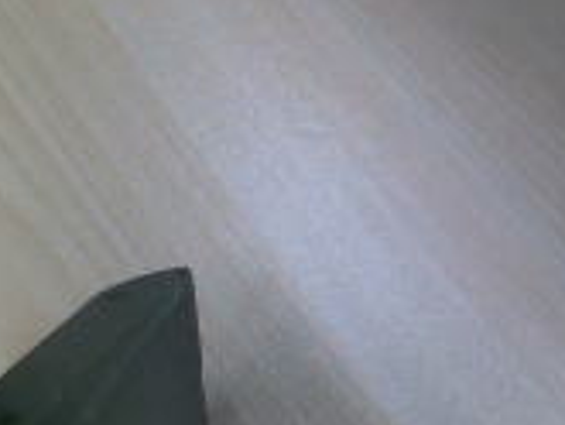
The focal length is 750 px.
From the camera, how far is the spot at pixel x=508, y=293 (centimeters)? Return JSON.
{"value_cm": 10.7}
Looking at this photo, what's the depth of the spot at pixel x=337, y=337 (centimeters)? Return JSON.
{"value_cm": 10.8}
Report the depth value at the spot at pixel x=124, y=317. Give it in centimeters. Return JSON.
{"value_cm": 8.2}
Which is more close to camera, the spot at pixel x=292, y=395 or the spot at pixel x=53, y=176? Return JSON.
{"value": "spot at pixel x=292, y=395"}
